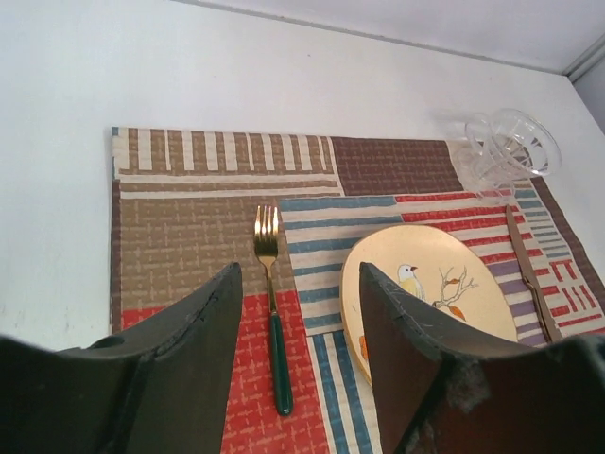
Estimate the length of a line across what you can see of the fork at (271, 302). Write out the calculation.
Actual size ≈ 19.7 cm
Opposite edges: (263, 205), (281, 414)
Apparent size = √((281 - 263)² + (414 - 205)²) = 210 px
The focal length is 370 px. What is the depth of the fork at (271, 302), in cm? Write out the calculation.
Distance = focal length · actual size / apparent size = 370 · 19.7 / 210 = 34.7 cm
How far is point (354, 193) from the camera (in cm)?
43.9
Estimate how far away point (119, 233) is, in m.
0.332
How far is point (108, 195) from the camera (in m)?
0.347
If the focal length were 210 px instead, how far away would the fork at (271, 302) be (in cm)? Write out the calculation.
Distance = focal length · actual size / apparent size = 210 · 19.7 / 210 = 19.7 cm
